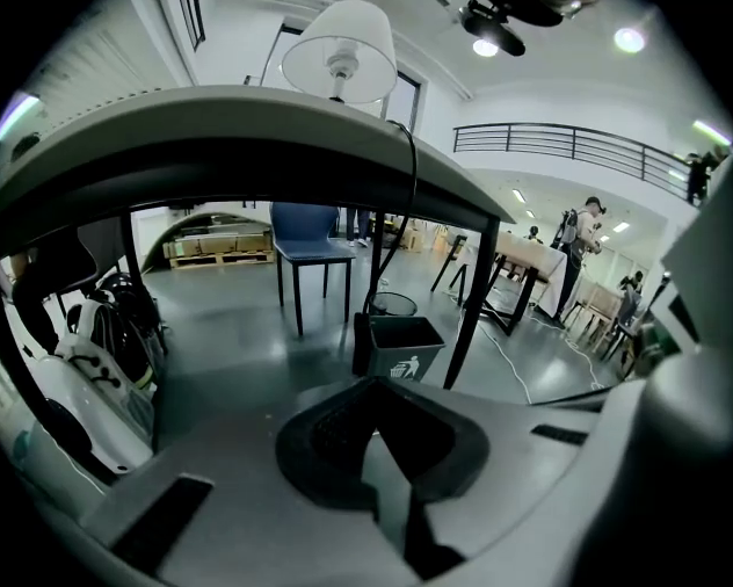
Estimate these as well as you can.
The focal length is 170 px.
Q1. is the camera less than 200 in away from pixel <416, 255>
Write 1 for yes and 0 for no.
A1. 1

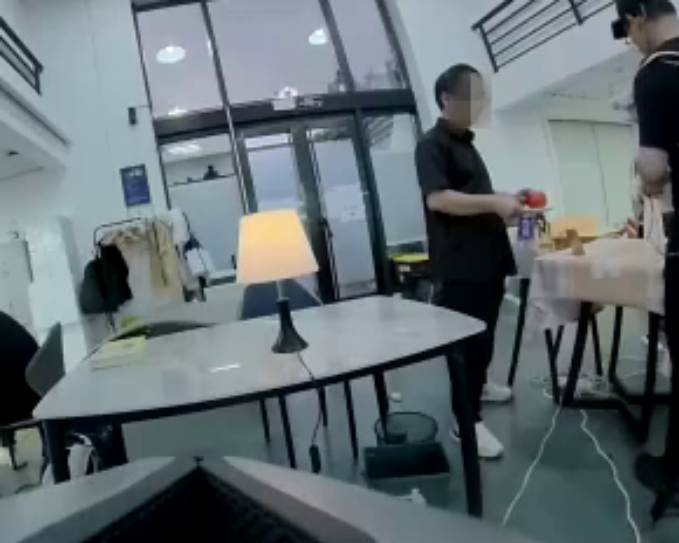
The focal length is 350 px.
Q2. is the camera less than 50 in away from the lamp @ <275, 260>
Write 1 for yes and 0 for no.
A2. 1

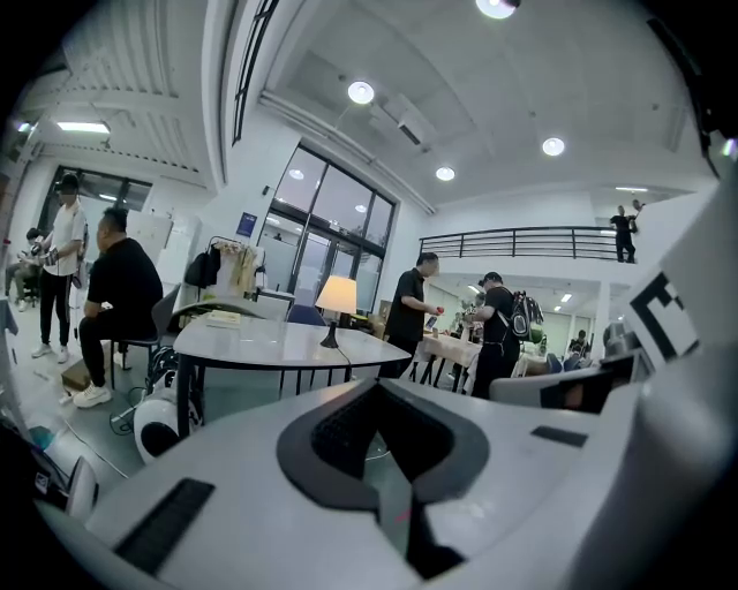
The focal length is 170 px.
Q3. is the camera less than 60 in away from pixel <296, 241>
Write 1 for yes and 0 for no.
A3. 0

